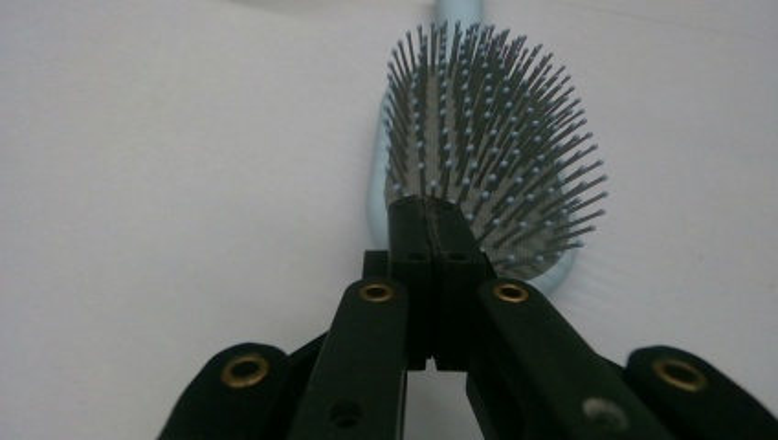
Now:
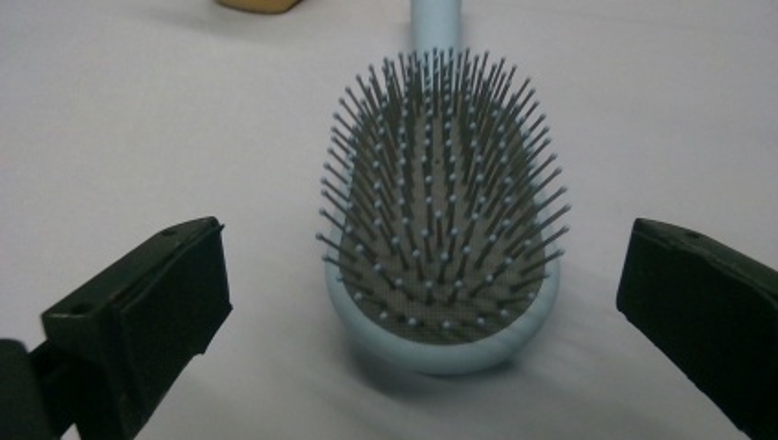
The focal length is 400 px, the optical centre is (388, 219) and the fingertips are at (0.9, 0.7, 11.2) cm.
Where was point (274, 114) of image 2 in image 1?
[298, 81]
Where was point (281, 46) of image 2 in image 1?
[302, 18]
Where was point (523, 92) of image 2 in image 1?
[545, 67]
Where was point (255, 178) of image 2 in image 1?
[283, 139]
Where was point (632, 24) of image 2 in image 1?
[642, 21]
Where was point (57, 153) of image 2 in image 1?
[80, 106]
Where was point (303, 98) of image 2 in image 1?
[326, 67]
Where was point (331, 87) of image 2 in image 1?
[353, 58]
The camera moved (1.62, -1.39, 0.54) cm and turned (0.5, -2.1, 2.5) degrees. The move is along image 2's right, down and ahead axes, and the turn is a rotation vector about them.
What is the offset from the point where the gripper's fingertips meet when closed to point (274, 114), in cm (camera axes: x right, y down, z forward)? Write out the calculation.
Match in image 1: (298, 81)
Lens distortion: small
With the camera's turn undone = (298, 81) rotated by (-0.5, 2.1, -2.5) degrees = (308, 90)
Parallax in x = 308 − 274 = 34 px
Pixels from centre = 308 − 388 = -80 px
Depth = (focal length × move right − pixels from centre × move ahead) ÷ parallax = (400 × 1.62 − (-80) × 0.54) ÷ 34 = (648 − (-43.2)) ÷ 34 = 691.2 ÷ 34 = 20.3 cm
Right of the camera = (x − centre x) × depth ÷ focal length = (274 − 388) × 20.3 ÷ 400 = -5.8 cm
Down from the camera = (y − centre y) × depth ÷ focal length = (114 − 219) × 20.3 ÷ 400 = -5.3 cm
Offset = (right, down, depth) − fingertips = (-5.8, -5.3, 20.3) − (0.9, 0.7, 11.2) = (-6.7, -6.0, 9.1) cm
Between the fingers? no
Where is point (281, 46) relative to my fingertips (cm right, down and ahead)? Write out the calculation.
Match in image 1: (302, 18)
Lens distortion: small
With the camera's turn undone = (302, 18) rotated by (-0.5, 2.1, -2.5) degrees = (309, 27)
Parallax in x = 309 − 281 = 28 px
Pixels from centre = 309 − 388 = -79 px
Depth = (focal length × move right − pixels from centre × move ahead) ÷ parallax = (400 × 1.62 − (-79) × 0.54) ÷ 28 = (648 − (-42.66)) ÷ 28 = 690.66 ÷ 28 = 24.7 cm
Right of the camera = (x − centre x) × depth ÷ focal length = (281 − 388) × 24.7 ÷ 400 = -6.6 cm
Down from the camera = (y − centre y) × depth ÷ focal length = (46 − 219) × 24.7 ÷ 400 = -10.7 cm
Offset = (right, down, depth) − fingertips = (-6.6, -10.7, 24.7) − (0.9, 0.7, 11.2) = (-7.5, -11.4, 13.5) cm
Between the fingers? no
